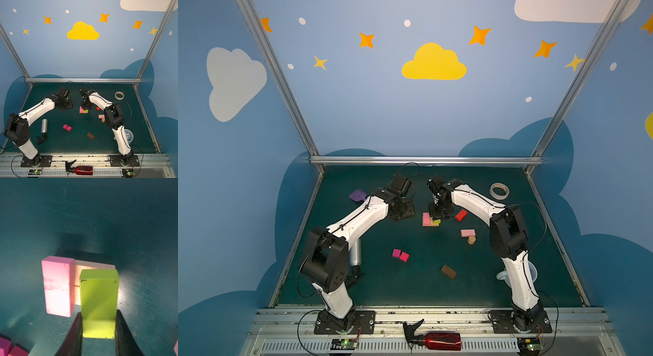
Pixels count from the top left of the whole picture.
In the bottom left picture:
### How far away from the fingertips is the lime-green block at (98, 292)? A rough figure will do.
3 centimeters

